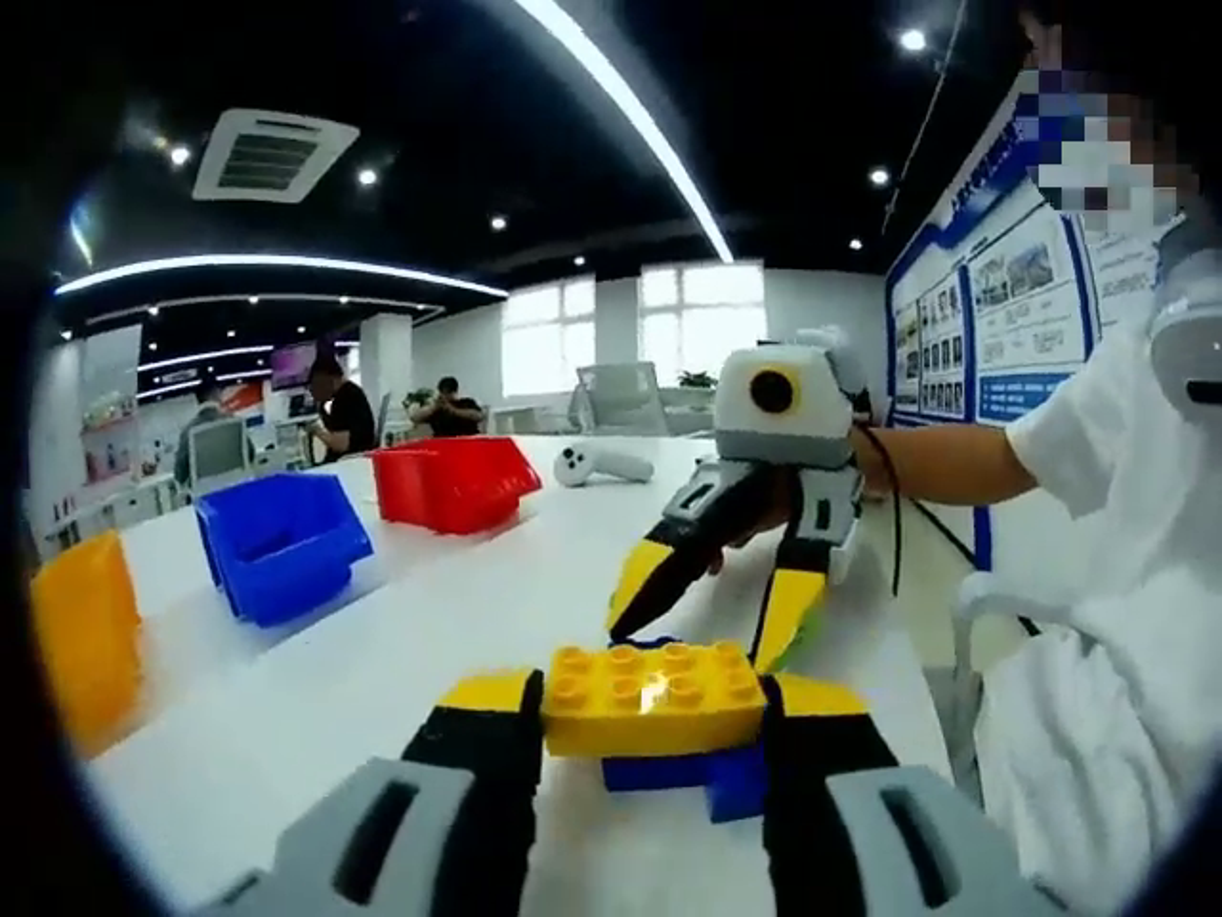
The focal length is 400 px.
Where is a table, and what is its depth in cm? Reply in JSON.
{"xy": [478, 612], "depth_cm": 21.7}
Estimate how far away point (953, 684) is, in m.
0.259
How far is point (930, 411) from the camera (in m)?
2.653
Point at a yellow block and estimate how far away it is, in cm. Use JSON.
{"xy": [653, 698], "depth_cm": 10.2}
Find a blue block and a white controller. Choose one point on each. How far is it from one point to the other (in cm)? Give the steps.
Blue block: pixel (682, 774), depth ≈ 10.2 cm
White controller: pixel (606, 463), depth ≈ 53.5 cm
Gap across the image ≈ 13.9 cm
Depth gap = 53.5 − 10.2 = 43.3 cm
Distance = √(gap across the image² + depth gap²) = √(13.9² + 43.3²) = 45.5 cm
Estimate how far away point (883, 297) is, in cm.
380.7
